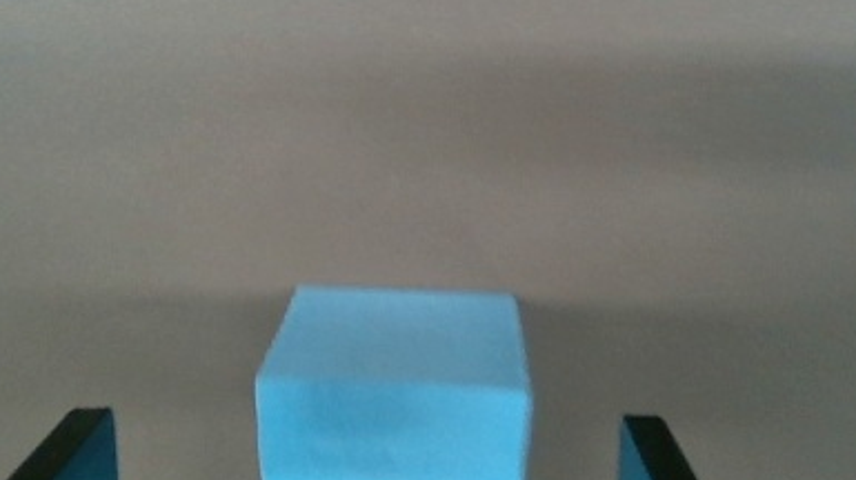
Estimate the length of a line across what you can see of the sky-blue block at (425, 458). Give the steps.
Physical size: about 6.0 cm
Endpoints: (260, 451), (526, 463)
Apparent size = sqrt((526 - 260)^2 + (463 - 451)^2) = 266 px
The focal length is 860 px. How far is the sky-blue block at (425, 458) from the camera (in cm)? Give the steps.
Distance = focal length * physical size / apparent size = 860 * 6.0 / 266 = 19.4 cm
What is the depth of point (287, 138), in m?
0.243
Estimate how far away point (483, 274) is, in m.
0.250
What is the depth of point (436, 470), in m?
0.194
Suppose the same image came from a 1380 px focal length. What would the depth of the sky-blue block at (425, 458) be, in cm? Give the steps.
Distance = focal length * physical size / apparent size = 1380 * 6.0 / 266 = 31.1 cm
